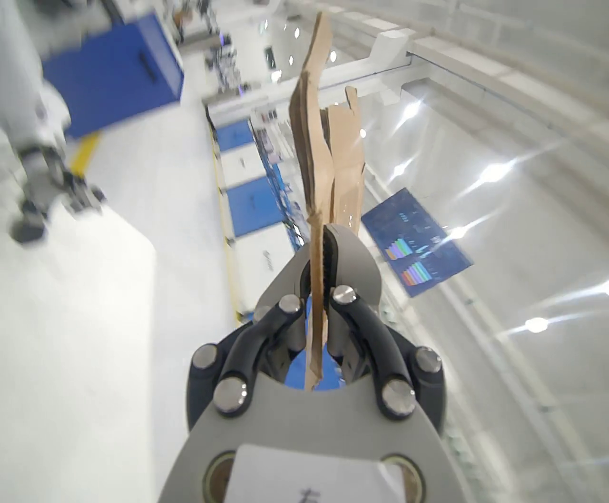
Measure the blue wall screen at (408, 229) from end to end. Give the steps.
Real size ~ 185.2 cm
Edges: (387, 198), (442, 281)
Size in pixels = sqrt((442 - 387)**2 + (281 - 198)**2) = 100 px
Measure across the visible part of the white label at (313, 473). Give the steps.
Real size ~ 3.5 cm
Edges: (230, 473), (403, 473)
Size in pixels = 403 - 230 = 173 px
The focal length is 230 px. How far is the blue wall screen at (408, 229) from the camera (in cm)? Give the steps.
Distance from the camera = focal length * real size / size in pixels = 230 * 185.2 / 100 = 426.0 cm
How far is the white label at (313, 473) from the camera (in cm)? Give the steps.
Distance from the camera = focal length * real size / size in pixels = 230 * 3.5 / 173 = 4.7 cm
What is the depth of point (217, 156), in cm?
501.9
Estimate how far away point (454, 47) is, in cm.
358.1
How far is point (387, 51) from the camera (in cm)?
413.6
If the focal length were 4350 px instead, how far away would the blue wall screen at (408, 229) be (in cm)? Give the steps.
Distance from the camera = focal length * real size / size in pixels = 4350 * 185.2 / 100 = 8056.2 cm
